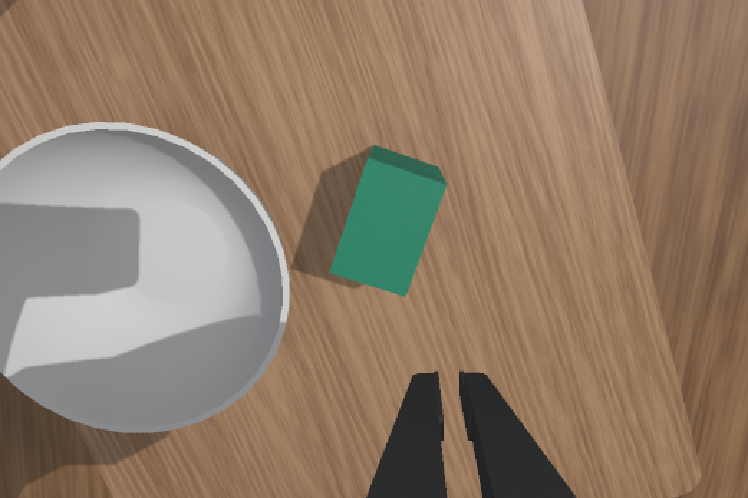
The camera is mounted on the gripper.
The block is the target. How far do I shift sideways and vertically to align? You'd go 1.9 cm to the left and 2.0 cm up.
tool tip to the spot at x=384, y=85, in tool frame Travel 2.3 cm to the left, 8.2 cm up and 14.9 cm forward.
From the fingertips, how far forward (along the gripper axis) is the block? Approx. 10.1 cm.
For the bowl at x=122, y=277, what's the left/right correction for the gripper? 16.6 cm to the left or so.
Given the gripper's current pointing direction, how far ahead of the fingertips is the bowl? 14.8 cm more.
